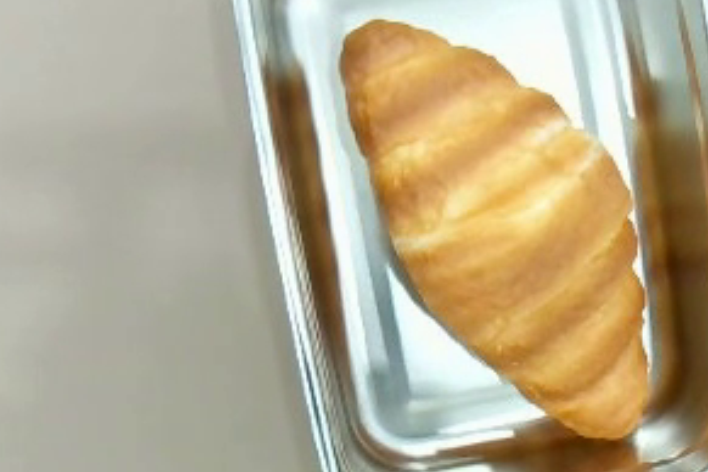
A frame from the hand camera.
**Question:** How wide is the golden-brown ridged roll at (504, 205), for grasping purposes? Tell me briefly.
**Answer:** Somewhere near 70 millimetres.

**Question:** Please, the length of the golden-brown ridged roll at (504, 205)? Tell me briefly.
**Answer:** Around 144 millimetres long.

